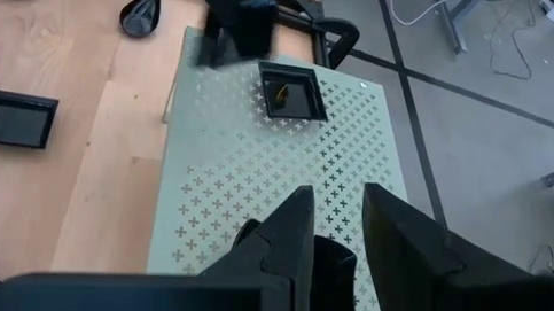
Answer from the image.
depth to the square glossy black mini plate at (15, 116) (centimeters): 37.9
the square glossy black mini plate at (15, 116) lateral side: left
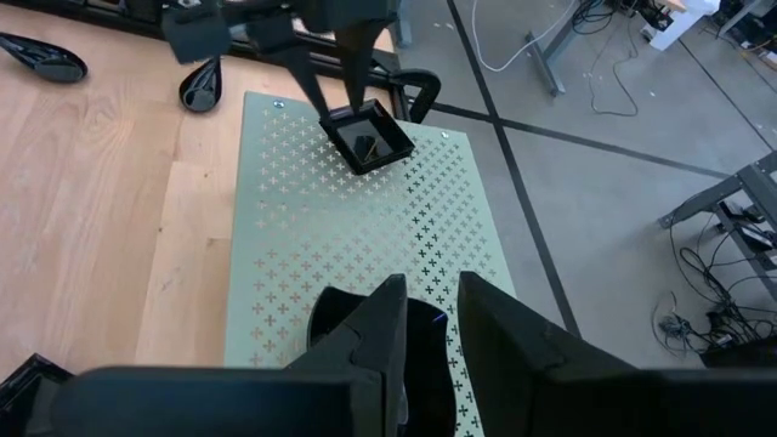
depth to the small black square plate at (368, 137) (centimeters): 34.7
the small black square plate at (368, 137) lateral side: left
